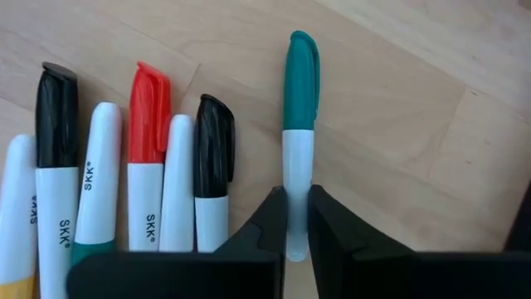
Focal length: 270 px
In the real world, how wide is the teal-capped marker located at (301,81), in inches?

About 0.4 inches

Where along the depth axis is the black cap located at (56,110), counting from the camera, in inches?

About 3.7 inches

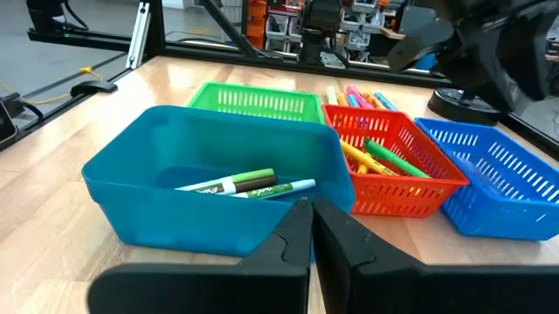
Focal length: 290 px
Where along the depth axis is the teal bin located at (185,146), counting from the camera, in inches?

About 11.6 inches

